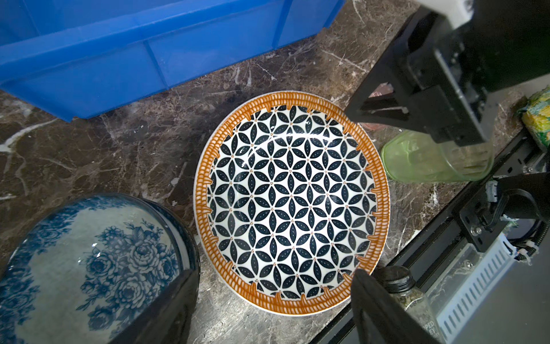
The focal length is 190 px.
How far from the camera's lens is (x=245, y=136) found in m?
0.208

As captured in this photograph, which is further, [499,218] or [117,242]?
[499,218]

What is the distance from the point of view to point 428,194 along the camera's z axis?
304 mm

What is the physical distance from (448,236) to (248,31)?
15.35 inches

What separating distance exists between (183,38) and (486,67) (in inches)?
8.64

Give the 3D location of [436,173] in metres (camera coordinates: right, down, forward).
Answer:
(0.188, 0.001, 0.220)

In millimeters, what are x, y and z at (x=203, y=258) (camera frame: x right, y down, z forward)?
(-76, 89, 214)

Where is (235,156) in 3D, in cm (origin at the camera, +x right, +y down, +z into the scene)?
(-3.9, -1.6, 20.7)

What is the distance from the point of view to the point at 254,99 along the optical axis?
0.650 feet

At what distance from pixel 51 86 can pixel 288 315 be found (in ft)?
0.874

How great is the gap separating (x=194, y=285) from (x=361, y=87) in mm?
183

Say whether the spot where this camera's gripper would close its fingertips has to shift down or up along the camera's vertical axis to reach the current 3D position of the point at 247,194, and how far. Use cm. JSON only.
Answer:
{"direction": "up", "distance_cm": 2.8}

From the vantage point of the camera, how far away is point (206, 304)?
0.680ft

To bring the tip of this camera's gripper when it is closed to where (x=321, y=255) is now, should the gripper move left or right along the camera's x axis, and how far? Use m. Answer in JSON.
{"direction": "right", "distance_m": 0.055}

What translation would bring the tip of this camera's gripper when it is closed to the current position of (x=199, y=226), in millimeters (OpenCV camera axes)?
(-65, -6, 79)

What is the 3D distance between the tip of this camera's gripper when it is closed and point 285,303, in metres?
0.112

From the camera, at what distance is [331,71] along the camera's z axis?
0.298m

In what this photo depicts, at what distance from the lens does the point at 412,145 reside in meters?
0.242

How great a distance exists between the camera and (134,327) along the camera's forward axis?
6.2 centimetres

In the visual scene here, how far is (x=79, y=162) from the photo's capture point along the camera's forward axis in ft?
0.662

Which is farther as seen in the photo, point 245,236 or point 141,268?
point 245,236

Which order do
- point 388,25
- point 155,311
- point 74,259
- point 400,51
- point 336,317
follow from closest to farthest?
point 155,311, point 400,51, point 74,259, point 336,317, point 388,25

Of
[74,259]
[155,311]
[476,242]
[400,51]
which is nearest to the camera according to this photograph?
[155,311]

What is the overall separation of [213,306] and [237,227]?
8.7 cm

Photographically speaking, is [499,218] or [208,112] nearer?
[208,112]

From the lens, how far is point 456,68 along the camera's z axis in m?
0.100

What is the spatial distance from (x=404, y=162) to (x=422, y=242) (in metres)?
0.121
